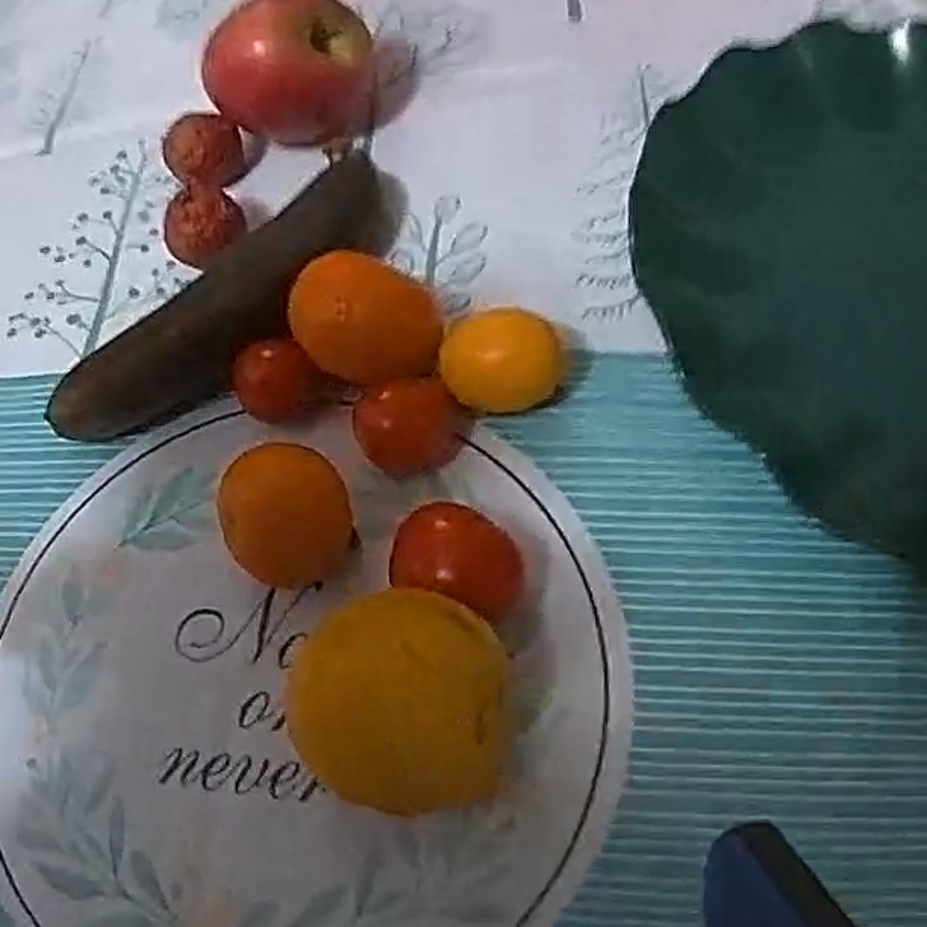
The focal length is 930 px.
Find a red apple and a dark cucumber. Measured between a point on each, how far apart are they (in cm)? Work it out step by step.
Red apple: at (288, 64), depth ≈ 30.1 cm
Dark cucumber: at (179, 352), depth ≈ 28.5 cm
Offset in the image plane ≈ 11.9 cm
Depth offset = 30.1 - 28.5 = 1.6 cm
Total distance = √(offset in the image plane² + depth offset²) = √(11.9² + 1.6²) = 12.0 cm
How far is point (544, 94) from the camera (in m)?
0.325
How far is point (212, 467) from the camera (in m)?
0.295
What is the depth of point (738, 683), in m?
0.225
